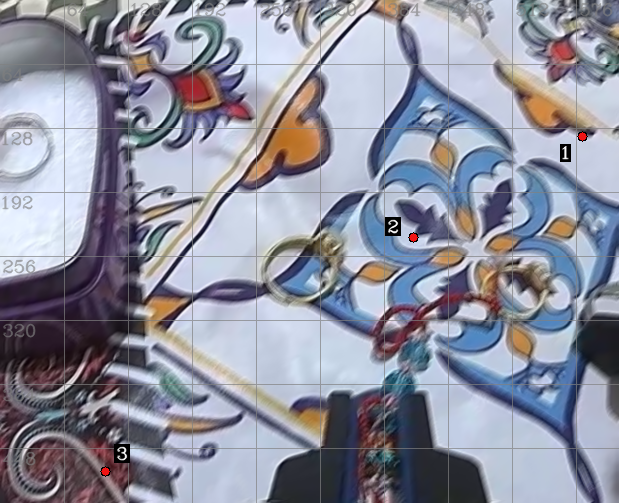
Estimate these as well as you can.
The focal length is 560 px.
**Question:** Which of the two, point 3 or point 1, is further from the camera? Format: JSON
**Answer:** {"estimate": "point 1"}

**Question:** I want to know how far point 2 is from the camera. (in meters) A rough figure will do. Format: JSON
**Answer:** {"estimate_m": 0.16}

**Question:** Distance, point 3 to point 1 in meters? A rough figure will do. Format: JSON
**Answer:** {"estimate_m": 0.18}

